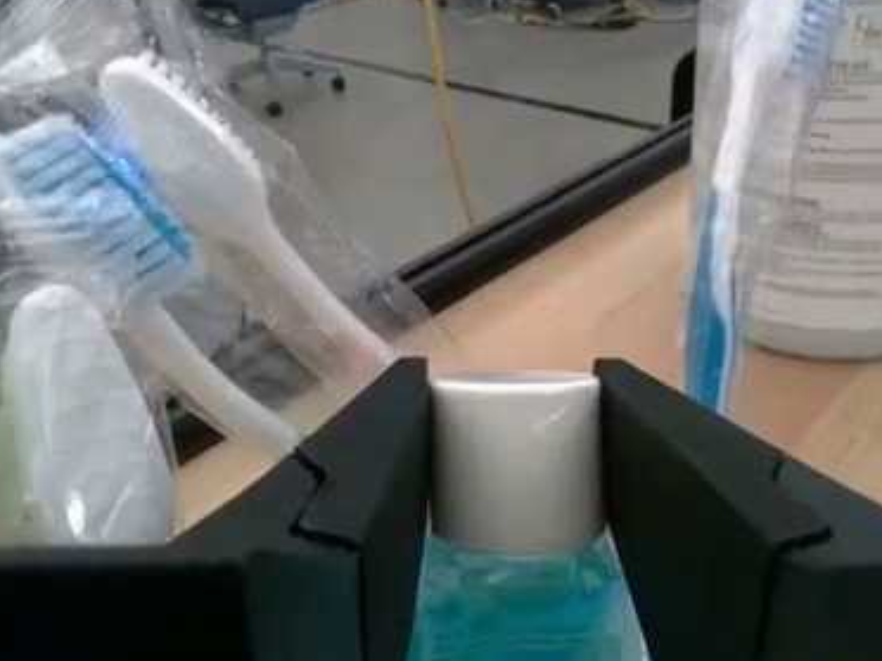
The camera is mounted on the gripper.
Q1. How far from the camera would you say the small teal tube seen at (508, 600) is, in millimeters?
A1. Approximately 103mm.

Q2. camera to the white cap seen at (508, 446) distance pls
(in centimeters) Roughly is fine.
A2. Roughly 9cm from the viewpoint.

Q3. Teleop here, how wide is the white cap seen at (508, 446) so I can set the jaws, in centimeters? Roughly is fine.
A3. Around 2cm, I'd say.

